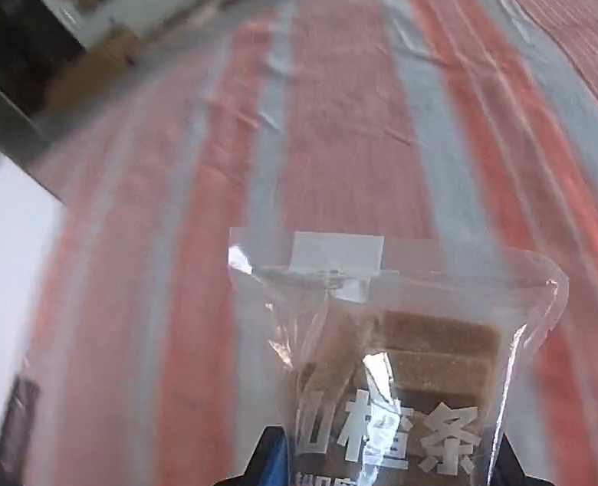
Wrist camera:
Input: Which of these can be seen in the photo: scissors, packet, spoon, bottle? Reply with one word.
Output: Packet
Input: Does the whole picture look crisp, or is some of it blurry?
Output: Some of it is blurry, especially the striped fabric toward the left and the background.
Input: distance from camera to the spot at pixel (93,26)? Give it in inches. Format: JSON
Output: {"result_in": 109.0}
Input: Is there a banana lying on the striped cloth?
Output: No, there is no banana on the cloth.
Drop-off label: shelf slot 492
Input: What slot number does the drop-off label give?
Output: The label gives shelf slot 492.
Input: Tell which is farther away: the point @ (17,422) or the spot at pixel (177,485). Format: JSON
Output: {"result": "point @ (17,422)"}
Input: Which of the spot at pixel (462,22) and the spot at pixel (164,96) is the camera farther from? Format: JSON
Output: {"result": "spot at pixel (164,96)"}
Input: Estimate how far from the lens the spot at pixel (257,73) is. Give it in inches. Format: JSON
Output: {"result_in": 16.8}
